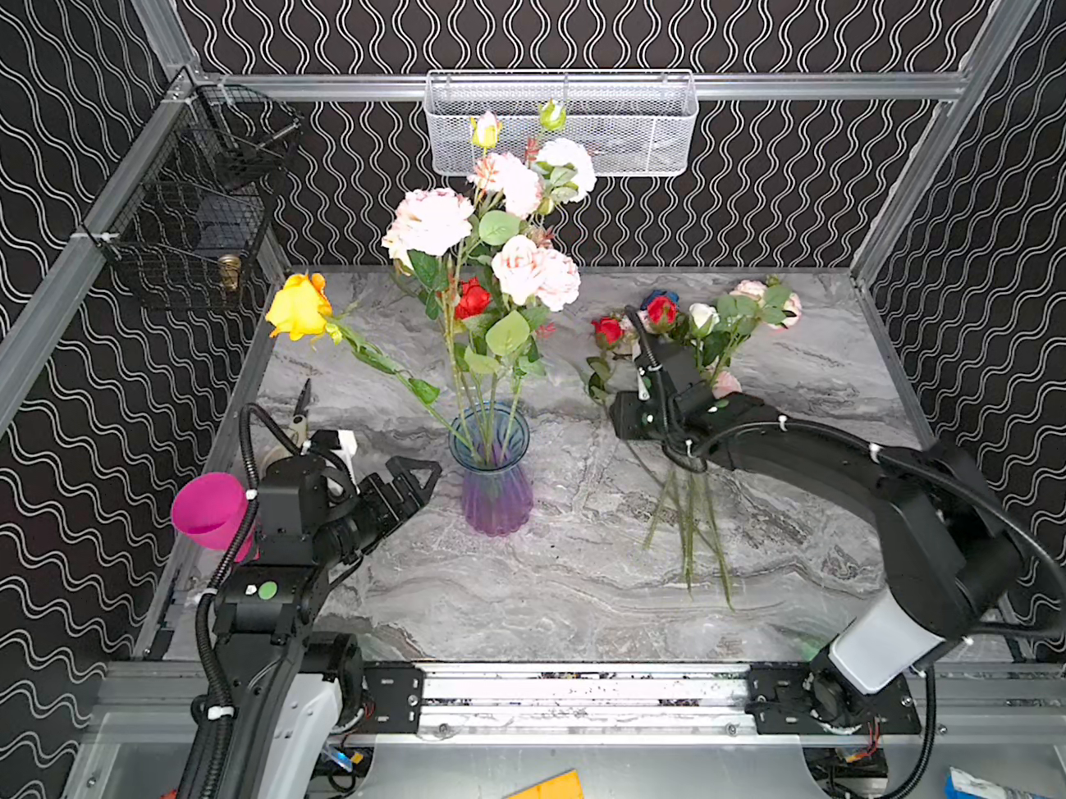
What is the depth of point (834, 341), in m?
1.113
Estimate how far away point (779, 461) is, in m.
0.591
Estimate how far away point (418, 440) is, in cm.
99.1
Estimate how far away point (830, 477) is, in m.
0.536
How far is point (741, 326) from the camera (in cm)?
107.2
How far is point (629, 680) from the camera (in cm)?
78.3
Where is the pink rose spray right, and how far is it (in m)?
(770, 300), 1.066 m
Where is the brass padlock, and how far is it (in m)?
(231, 262), 0.834 m
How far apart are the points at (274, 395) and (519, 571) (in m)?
0.517
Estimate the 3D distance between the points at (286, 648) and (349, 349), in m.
0.282
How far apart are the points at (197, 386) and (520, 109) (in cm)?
71.7
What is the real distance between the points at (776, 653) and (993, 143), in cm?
80.0
